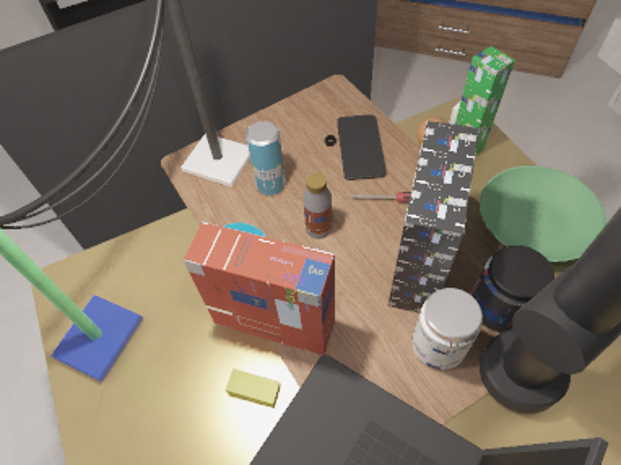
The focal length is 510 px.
Please give distance of the jar at (511,283) from the can at (265,156). Answer in inches. Leave out the unit.
15.8
Depth of the jar at (511,283) from the viewer? Answer in inches. Leave out the unit.
25.9
What's the spatial distance between pixel (413,345) and the phone at (361,148)? Answer in inches. Leave out the unit.
15.1
how far is it pixel (275,18) to pixel (347,254)
Answer in inches. Leave out the unit.
23.0
